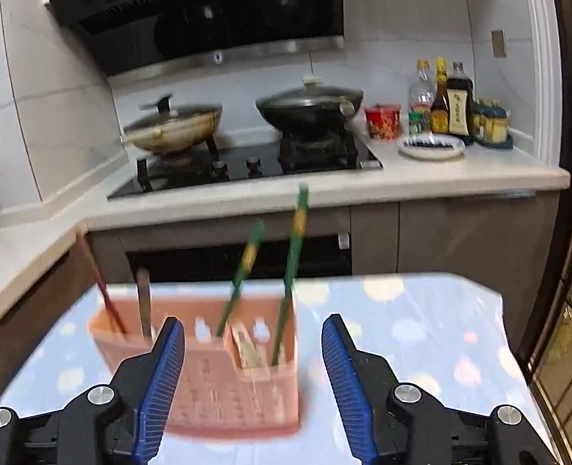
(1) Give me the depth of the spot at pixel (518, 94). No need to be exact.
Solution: That's 90 cm.
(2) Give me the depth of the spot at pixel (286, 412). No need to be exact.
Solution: That's 31 cm.
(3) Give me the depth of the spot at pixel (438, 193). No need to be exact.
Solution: That's 78 cm.
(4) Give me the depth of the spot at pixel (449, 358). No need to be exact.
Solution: That's 39 cm.
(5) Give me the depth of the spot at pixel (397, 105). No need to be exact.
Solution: That's 117 cm.
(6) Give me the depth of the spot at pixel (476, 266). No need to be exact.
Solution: That's 88 cm.
